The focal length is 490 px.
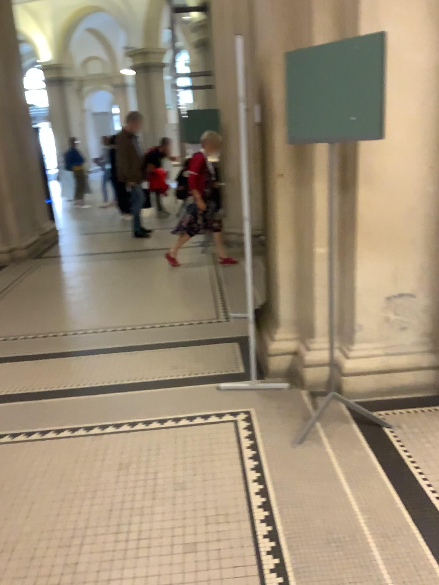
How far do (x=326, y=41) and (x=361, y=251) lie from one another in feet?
3.58

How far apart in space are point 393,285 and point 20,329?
308 cm

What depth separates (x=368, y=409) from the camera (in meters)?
2.67

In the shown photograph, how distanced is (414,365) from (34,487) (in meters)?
2.08

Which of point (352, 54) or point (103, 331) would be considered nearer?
point (352, 54)

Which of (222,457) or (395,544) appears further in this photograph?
(222,457)

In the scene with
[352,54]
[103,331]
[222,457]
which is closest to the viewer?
[352,54]

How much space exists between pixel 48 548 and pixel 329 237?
1.75 metres

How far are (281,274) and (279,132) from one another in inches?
32.3

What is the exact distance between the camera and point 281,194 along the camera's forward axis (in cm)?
285

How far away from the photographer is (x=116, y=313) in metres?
4.45

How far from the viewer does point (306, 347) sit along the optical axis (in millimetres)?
2963

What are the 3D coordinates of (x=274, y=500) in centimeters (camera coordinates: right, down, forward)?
(23, 87, 205)

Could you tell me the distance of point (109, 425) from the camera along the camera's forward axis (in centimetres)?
269

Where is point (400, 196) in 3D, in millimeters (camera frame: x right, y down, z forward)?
(940, -493, 2572)

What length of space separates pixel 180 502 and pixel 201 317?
220 cm

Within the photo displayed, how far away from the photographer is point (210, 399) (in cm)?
289

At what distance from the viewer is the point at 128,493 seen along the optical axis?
2164mm

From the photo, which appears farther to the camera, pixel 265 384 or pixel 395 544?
pixel 265 384

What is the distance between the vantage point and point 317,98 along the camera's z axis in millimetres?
2158

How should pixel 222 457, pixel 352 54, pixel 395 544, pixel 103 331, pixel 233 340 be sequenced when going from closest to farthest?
pixel 395 544 < pixel 352 54 < pixel 222 457 < pixel 233 340 < pixel 103 331

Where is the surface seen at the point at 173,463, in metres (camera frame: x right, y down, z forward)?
(-0.22, 0.82, 2.34)

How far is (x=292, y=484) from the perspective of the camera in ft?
7.02
